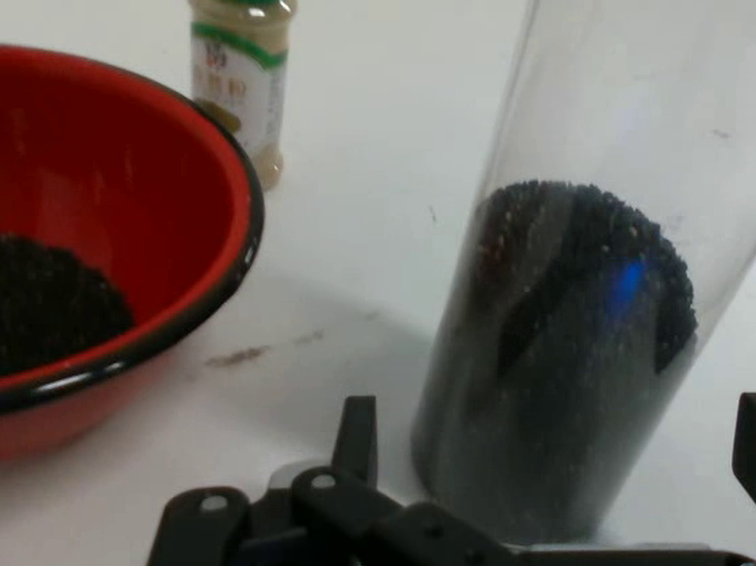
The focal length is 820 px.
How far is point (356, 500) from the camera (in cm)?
13.1
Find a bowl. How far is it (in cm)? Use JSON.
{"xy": [123, 255], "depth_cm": 27.0}
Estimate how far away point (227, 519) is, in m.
0.123
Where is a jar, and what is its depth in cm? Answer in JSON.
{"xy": [597, 324], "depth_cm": 18.0}
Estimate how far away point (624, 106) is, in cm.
15.0
